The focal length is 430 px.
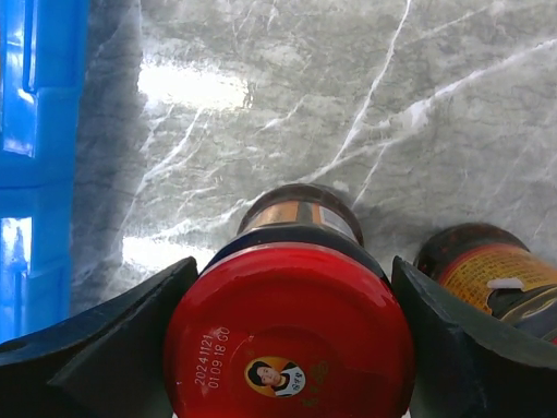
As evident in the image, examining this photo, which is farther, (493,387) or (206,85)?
(206,85)

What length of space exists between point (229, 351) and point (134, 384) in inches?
0.91

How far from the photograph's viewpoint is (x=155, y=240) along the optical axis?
0.247 metres

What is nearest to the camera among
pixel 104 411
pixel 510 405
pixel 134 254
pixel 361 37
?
pixel 510 405

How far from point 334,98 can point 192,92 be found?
2.95 inches

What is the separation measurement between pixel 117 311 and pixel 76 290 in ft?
0.588

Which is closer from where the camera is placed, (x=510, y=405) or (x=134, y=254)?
(x=510, y=405)

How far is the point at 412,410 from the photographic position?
120 millimetres

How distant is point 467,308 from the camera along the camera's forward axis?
0.311ft

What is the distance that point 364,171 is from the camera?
0.231 metres

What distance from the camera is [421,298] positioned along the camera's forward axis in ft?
0.352

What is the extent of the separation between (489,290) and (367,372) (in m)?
0.075

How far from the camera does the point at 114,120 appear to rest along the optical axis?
0.777 ft

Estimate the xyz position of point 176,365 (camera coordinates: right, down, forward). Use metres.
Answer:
(-0.025, 0.039, 0.107)

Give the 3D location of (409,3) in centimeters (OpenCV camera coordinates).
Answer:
(6.7, -10.4, 21.4)

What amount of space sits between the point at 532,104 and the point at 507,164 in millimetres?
34

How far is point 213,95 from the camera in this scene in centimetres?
23.0

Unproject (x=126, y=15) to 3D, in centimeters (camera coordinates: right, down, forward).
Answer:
(-7.8, -9.9, 22.6)

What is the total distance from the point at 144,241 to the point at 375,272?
0.169 meters

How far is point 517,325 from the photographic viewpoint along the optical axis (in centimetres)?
12.4

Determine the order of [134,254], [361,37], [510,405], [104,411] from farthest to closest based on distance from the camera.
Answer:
1. [134,254]
2. [361,37]
3. [104,411]
4. [510,405]

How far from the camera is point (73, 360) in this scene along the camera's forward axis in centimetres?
7.8
